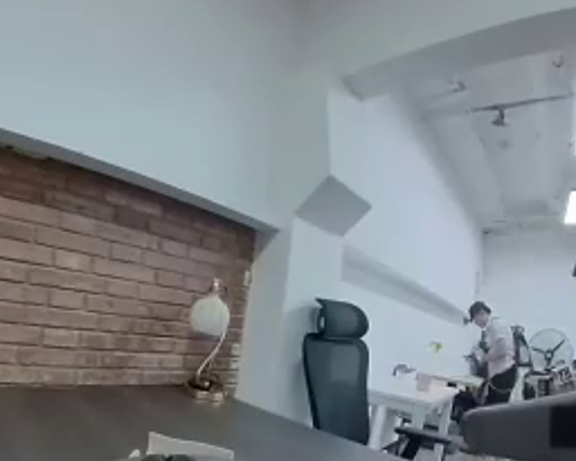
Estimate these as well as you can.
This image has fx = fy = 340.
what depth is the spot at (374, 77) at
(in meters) 1.511 m.
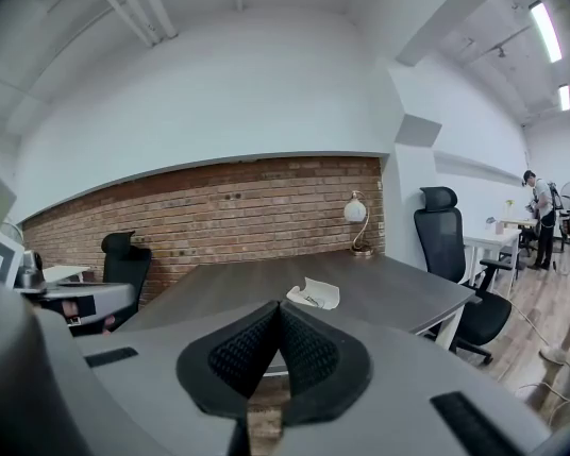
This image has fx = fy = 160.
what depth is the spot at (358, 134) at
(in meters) 0.896 m.
